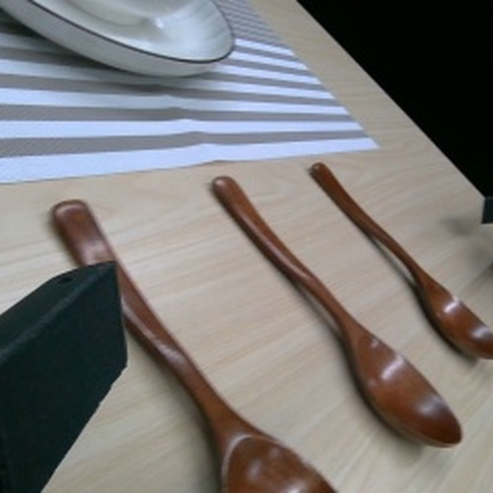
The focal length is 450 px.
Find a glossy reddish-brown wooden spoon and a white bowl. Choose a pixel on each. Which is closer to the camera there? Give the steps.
Glossy reddish-brown wooden spoon: at (403, 399), depth: about 21.7 cm
White bowl: at (165, 38), depth: about 32.2 cm
Depths: 21.7 < 32.2
Closer: glossy reddish-brown wooden spoon
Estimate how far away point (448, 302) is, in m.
0.296
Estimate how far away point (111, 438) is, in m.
0.143
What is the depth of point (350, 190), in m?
0.351
